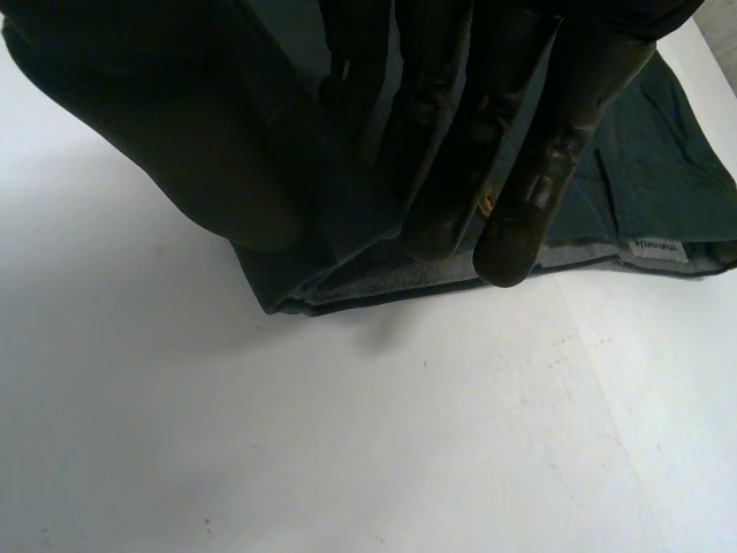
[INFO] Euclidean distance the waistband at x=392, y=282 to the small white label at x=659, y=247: 21.0 centimeters.
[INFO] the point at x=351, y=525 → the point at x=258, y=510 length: 3.0 centimeters.
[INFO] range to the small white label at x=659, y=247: 28.0 centimeters.
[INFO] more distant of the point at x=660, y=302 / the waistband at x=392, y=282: The point at x=660, y=302.
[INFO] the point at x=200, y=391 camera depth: 12.9 centimeters.
